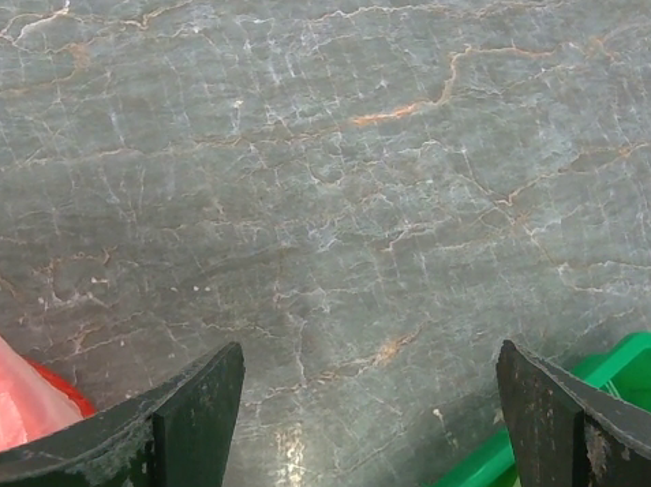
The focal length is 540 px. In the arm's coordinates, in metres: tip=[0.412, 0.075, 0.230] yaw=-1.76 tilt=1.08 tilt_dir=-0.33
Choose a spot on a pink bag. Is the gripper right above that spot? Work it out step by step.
Pink bag: pixel (0, 405)
Going straight down, the gripper lands at: (287, 374)
Gap right in the picture ~ -0.085 m
Gap up in the picture ~ -0.012 m
Picture right, in the arm's axes = (cos(yaw), sin(yaw)) = (cos(-1.76), sin(-1.76)) = (-0.188, -0.982)
Picture up, in the arm's axes = (-sin(yaw), cos(yaw)) = (0.982, -0.188)
Move = gap right * picture right + gap up * picture up = -0.085 * (-0.188, -0.982) + (-0.012) * (0.982, -0.188) = (0.004, 0.086) m
Target = tip + move = (0.412, 0.075) + (0.004, 0.086) = (0.416, 0.161) m
Distance to move = sqrt(0.004**2 + 0.086**2) = 0.086 m
Lined up (within 0.02 m)? 0.086 >= 0.02, so no
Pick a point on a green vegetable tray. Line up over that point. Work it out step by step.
Green vegetable tray: pixel (640, 371)
Going straight down, the gripper lands at: (287, 374)
Gap right in the picture ~ 0.246 m
Gap up in the picture ~ -0.001 m
Picture right, in the arm's axes = (cos(yaw), sin(yaw)) = (cos(-1.76), sin(-1.76)) = (-0.188, -0.982)
Picture up, in the arm's axes = (-sin(yaw), cos(yaw)) = (0.982, -0.188)
Move = gap right * picture right + gap up * picture up = 0.246 * (-0.188, -0.982) + (-0.001) * (0.982, -0.188) = (-0.047, -0.241) m
Target = tip + move = (0.412, 0.075) + (-0.047, -0.241) = (0.365, -0.166) m
Distance to move = sqrt((-0.047)**2 + (-0.241)**2) = 0.246 m
Lined up already (within 0.02 m)? 0.246 >= 0.02, so no
